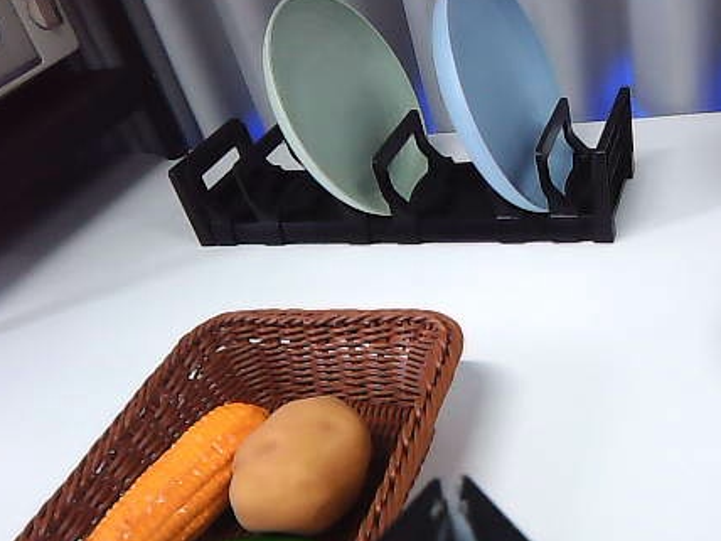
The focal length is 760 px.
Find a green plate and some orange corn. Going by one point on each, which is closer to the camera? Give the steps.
Green plate: at (341, 101), depth ≈ 66.8 cm
Orange corn: at (170, 496), depth ≈ 39.8 cm
Depths: 39.8 < 66.8
Closer: orange corn
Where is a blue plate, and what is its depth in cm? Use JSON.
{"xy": [492, 86], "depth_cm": 61.5}
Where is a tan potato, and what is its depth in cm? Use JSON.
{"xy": [300, 464], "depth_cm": 38.1}
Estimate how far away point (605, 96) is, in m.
0.782
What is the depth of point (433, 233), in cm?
65.5
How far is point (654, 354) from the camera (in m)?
0.496
